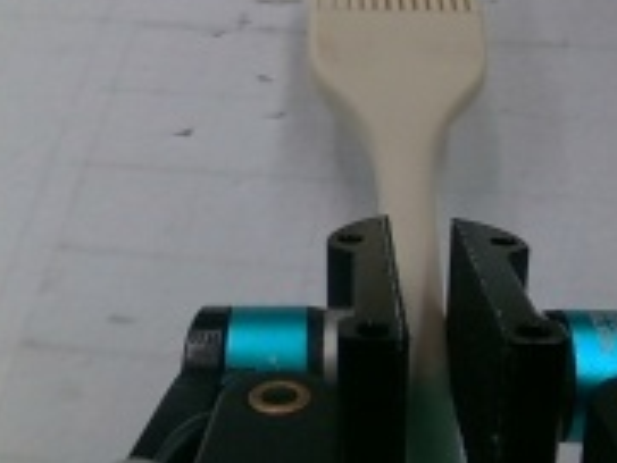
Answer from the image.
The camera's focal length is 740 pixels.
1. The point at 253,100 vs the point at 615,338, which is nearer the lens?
The point at 615,338 is closer to the camera.
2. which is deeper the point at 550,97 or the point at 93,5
That's the point at 93,5.
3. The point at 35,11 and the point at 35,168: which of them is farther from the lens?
Farther: the point at 35,11
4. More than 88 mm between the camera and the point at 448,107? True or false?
True
